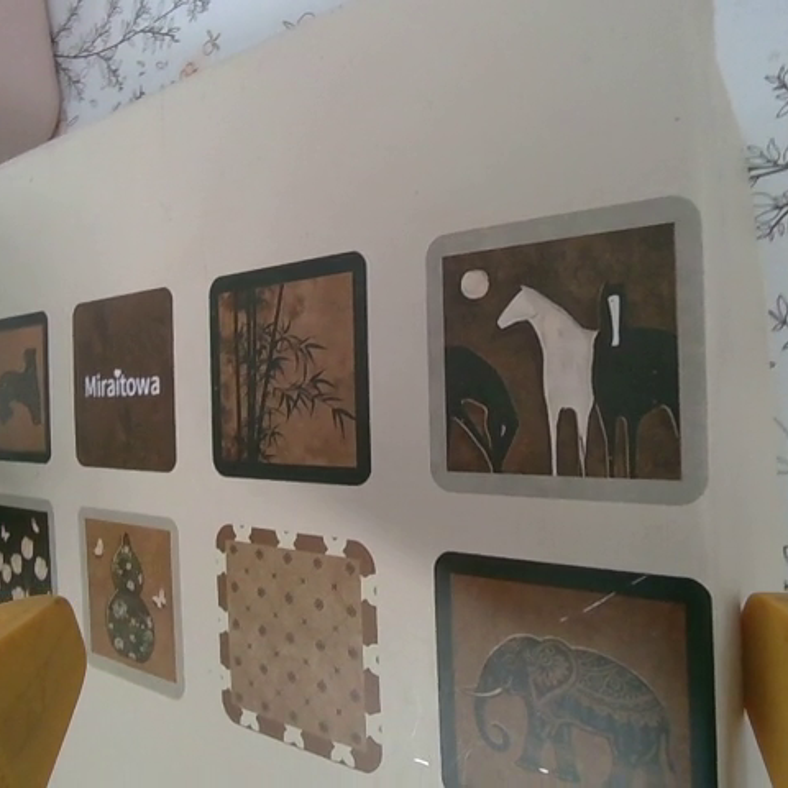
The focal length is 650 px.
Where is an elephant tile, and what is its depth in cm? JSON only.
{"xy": [575, 672], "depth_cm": 9.0}
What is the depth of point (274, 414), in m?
0.121
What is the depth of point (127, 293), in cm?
14.7
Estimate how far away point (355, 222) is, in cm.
11.0
